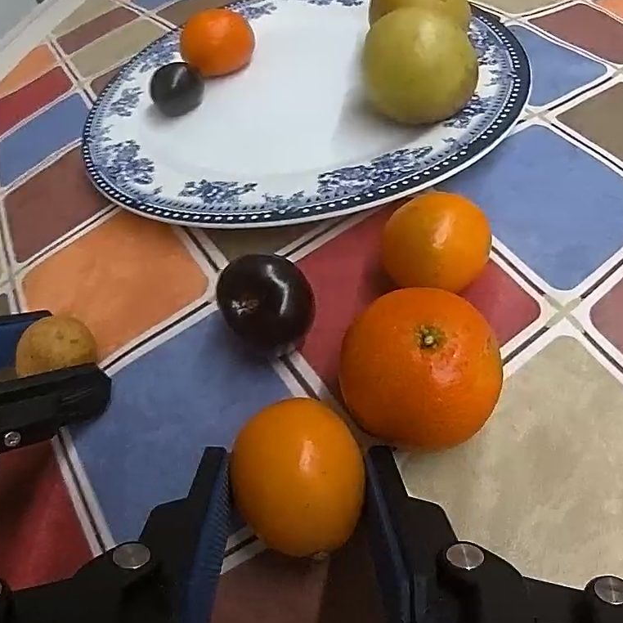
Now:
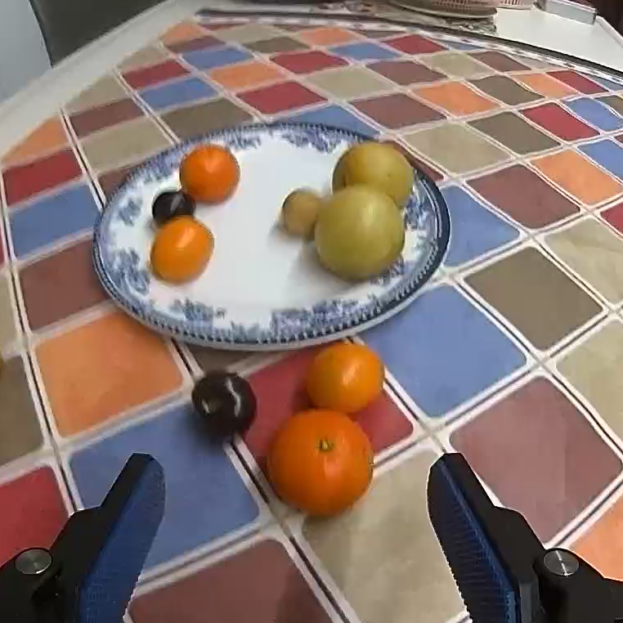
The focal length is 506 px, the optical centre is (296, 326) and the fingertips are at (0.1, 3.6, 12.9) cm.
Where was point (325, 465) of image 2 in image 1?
[433, 368]
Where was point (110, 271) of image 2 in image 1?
[104, 168]
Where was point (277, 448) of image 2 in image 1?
[353, 354]
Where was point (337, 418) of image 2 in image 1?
[438, 296]
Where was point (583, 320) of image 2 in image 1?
out of view
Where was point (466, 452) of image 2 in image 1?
[613, 335]
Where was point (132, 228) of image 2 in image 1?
[128, 118]
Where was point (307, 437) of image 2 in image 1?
[398, 331]
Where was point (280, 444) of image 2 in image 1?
[357, 348]
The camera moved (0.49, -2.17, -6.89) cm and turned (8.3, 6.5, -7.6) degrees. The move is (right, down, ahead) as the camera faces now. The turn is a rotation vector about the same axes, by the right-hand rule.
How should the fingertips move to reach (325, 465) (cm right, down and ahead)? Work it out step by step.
In image 1: (433, 368)
Lens distortion: small
Without the rotation = (433, 368) rotated by (-8.3, -6.5, 7.6) degrees = (364, 455)
Disparity in x = 364 - 325 = 39 px
Pixels from centre = 364 - 296 = 68 px
Depth = (focal length * move right - pixels from centre * move ahead) / disparity = (506 * 0.49 - 68 * (-6.89)) / 39 = (247.94 - (-468.52)) / 39 = 716.46 / 39 = 18.4 cm
Right of the camera ≈ 1.1 cm
Down from the camera ≈ 5.2 cm
Offset = (right, down, depth) - fingertips = (1.1, 5.2, 18.4) - (0.1, 3.6, 12.9) = (1.0, 1.6, 5.5) cm
Between the fingers? no
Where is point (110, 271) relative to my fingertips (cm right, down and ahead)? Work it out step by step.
In image 1: (104, 168)
Lens distortion: too large to triangulate
Depth by eye ≈ 27.0 cm
Right of the camera ≈ -10.5 cm
Down from the camera ≈ -3.1 cm
Offset = (right, down, depth) - fingertips = (-10.5, -3.1, 27.0) - (0.1, 3.6, 12.9) = (-10.6, -6.7, 14.1) cm
Between the fingers? no
